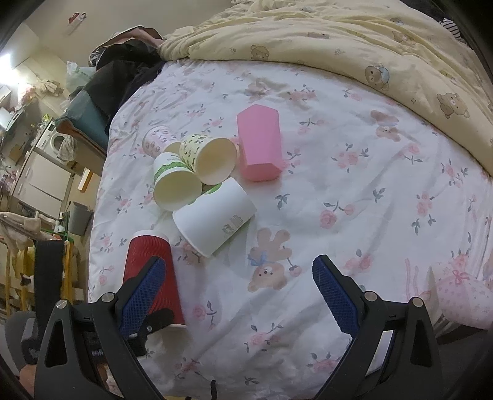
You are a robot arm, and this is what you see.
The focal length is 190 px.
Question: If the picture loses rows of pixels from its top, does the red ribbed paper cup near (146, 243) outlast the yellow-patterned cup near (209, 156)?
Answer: Yes

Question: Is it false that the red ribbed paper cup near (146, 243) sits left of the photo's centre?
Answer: No

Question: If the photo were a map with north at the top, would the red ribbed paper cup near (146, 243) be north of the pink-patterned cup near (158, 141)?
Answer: No

